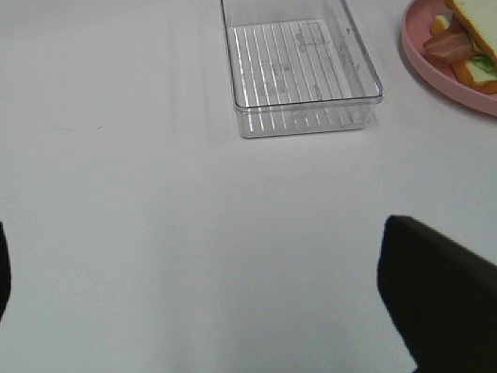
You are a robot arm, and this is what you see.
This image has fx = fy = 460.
What does the bacon measure across?
Roughly 1.5 inches.

Would you say the bacon or the pink plate is farther from the camera?
The pink plate.

